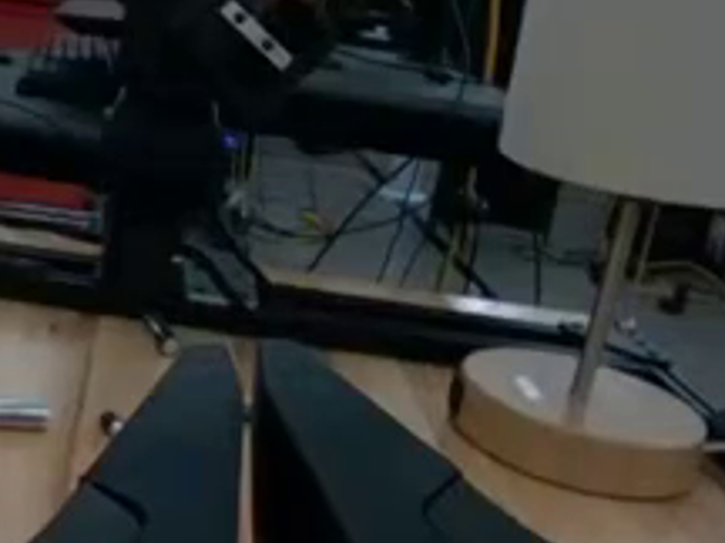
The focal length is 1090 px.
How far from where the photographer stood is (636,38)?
0.601m

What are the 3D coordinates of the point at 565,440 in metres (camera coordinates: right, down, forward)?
(0.104, 0.090, 0.636)

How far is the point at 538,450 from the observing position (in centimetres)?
64.1

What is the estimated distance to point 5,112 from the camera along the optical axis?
84.3cm

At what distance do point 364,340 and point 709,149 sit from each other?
0.872ft

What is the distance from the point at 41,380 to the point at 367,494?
555 mm

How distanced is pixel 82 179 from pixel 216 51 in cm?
30.7

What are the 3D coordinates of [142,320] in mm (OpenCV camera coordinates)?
(-147, 33, 722)

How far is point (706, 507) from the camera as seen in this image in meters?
0.645

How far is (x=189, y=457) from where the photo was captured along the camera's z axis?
7.9 cm

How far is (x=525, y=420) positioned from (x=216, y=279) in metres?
0.238

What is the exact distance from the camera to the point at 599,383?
70.0 cm

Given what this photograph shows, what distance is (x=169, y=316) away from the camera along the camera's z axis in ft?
2.433

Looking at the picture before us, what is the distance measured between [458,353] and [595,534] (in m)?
0.233

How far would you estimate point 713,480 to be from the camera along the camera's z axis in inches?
26.92

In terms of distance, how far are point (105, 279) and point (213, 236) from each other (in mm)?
86

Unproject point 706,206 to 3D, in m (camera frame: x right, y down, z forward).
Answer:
(0.173, -0.036, 0.623)

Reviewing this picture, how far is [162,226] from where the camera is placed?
2.433ft
